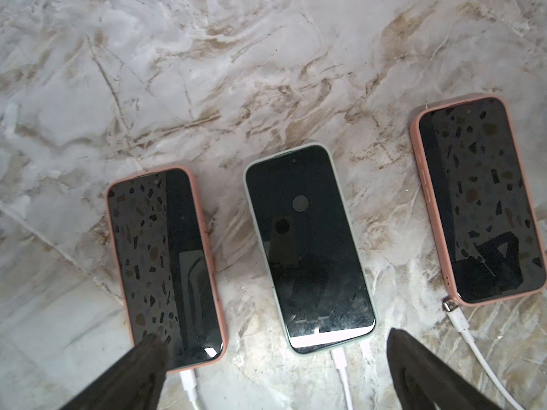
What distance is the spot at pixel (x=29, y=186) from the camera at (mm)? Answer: About 201 millimeters from the camera.
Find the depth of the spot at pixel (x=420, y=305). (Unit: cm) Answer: It's roughly 18.2 centimeters from the lens.
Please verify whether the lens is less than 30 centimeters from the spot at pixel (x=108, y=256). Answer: yes
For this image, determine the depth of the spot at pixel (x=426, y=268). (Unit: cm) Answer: I'd estimate 18.5 centimeters.
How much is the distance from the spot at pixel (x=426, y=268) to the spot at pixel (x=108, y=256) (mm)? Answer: It comes to 263 millimeters.
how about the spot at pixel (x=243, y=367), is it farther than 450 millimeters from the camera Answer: no
